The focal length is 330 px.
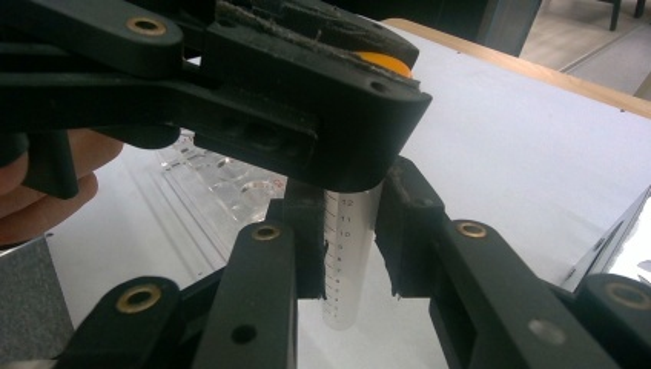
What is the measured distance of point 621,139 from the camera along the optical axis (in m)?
0.312

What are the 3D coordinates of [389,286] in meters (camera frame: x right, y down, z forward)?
(0.039, 0.060, 0.199)

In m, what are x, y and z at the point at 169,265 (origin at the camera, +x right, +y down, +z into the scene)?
(-0.096, 0.050, 0.207)

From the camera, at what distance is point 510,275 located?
0.198ft

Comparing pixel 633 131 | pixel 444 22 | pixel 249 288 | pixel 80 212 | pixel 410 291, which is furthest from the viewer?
pixel 444 22

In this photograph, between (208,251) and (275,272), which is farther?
(208,251)

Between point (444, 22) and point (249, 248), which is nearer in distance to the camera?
point (249, 248)

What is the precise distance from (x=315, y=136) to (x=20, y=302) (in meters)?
0.217

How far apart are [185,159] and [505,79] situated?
37.2 centimetres

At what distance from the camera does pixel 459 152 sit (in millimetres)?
293

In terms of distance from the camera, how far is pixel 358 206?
0.294 ft

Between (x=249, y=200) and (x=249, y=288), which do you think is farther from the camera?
(x=249, y=200)

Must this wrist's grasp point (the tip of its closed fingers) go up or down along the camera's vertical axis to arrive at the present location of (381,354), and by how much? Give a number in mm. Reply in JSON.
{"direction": "down", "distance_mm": 79}

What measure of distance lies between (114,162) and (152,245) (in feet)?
0.339

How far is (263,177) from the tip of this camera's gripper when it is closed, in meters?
0.164

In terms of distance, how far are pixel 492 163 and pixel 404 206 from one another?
24.2cm

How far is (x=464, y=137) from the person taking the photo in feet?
1.016

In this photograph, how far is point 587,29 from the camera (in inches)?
102.16

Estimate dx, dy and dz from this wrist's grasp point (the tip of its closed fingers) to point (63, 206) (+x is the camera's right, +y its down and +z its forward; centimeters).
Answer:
(-10.3, -0.1, 0.7)

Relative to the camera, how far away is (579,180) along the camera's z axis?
0.270m

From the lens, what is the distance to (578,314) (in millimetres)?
61

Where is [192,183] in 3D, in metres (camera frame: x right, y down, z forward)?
(-0.102, -0.001, 0.258)

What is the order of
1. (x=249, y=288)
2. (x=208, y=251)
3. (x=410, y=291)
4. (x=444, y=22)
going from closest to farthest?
1. (x=249, y=288)
2. (x=410, y=291)
3. (x=208, y=251)
4. (x=444, y=22)

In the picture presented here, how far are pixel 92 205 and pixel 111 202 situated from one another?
12mm

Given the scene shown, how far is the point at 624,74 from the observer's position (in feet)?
6.651

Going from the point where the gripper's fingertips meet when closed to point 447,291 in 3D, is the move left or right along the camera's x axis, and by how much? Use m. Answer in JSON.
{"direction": "right", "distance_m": 0.019}
